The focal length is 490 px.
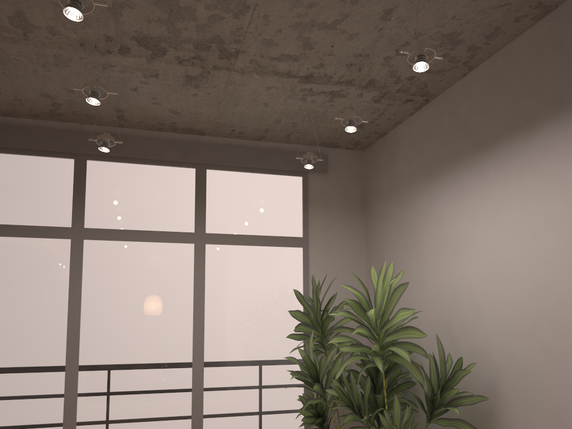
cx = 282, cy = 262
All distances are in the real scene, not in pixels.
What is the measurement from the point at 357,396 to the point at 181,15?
8.10 ft

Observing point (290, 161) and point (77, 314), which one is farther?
point (290, 161)

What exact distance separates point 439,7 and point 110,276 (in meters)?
3.13

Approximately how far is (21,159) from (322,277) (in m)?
2.80

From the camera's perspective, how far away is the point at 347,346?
2.95 meters

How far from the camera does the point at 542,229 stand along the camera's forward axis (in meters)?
2.71

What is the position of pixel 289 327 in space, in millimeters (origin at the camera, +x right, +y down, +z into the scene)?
(66, 597, 4555)

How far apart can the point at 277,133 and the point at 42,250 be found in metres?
2.25

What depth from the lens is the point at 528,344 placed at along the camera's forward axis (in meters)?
2.79

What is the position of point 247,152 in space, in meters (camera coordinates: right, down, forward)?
(-0.32, -1.02, 4.57)

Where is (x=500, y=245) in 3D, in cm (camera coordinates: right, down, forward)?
(134, -10, 303)

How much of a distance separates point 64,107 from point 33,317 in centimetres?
170

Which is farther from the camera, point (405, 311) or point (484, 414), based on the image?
point (484, 414)

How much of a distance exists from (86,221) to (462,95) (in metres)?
3.11

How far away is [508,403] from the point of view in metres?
2.93

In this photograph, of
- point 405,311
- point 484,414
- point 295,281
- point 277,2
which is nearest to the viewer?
point 277,2

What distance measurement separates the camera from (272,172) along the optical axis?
466 centimetres

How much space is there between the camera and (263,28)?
2.83 metres

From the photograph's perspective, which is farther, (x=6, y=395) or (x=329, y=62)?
(x=6, y=395)

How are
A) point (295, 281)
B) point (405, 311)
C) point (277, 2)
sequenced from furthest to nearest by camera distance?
1. point (295, 281)
2. point (405, 311)
3. point (277, 2)

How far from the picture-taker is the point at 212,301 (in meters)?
4.39

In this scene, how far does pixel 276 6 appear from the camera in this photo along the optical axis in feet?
8.64

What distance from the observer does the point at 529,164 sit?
2.81 m
